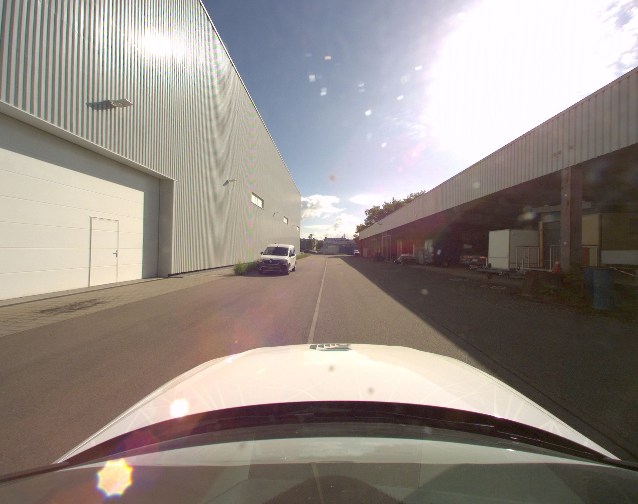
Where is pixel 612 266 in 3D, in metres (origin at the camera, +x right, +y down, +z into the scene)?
(8.12, 0.38, 6.71)

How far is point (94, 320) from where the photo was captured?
5055 mm

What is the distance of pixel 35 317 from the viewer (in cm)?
505

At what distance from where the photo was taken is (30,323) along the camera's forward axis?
4730mm

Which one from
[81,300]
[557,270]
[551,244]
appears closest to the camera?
[81,300]

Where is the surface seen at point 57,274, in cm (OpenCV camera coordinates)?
(-750, 63, 750)

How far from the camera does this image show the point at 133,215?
1020 cm

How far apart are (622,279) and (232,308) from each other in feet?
34.7

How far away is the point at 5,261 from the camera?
20.8 feet

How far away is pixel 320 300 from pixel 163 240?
8.33 metres

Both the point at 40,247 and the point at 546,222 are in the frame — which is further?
the point at 546,222

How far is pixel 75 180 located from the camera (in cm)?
793

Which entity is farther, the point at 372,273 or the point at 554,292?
the point at 372,273

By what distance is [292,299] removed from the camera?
792 centimetres

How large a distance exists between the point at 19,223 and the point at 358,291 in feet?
31.4

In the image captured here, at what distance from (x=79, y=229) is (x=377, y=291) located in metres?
9.79

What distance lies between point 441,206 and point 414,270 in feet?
14.9

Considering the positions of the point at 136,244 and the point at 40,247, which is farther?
the point at 136,244

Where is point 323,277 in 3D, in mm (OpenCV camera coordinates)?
(271, 1401, 14016)

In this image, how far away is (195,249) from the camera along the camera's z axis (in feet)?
45.0

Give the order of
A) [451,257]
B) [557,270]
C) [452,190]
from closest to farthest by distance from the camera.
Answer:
[557,270], [452,190], [451,257]

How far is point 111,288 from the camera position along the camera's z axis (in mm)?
8366

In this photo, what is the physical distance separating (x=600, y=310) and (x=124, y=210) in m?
14.7
